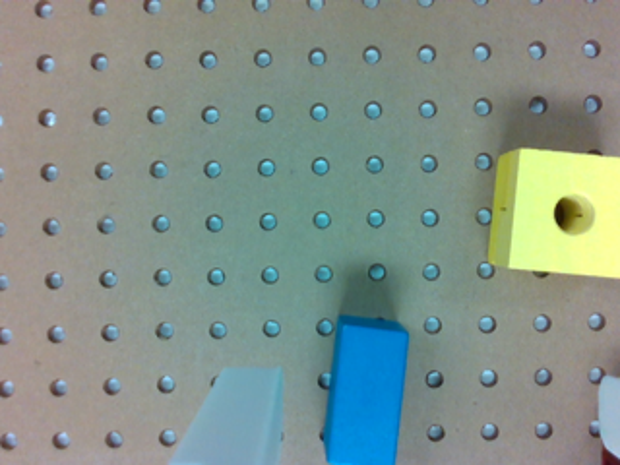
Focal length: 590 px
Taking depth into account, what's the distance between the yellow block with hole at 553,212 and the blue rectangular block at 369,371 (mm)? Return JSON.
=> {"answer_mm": 101}
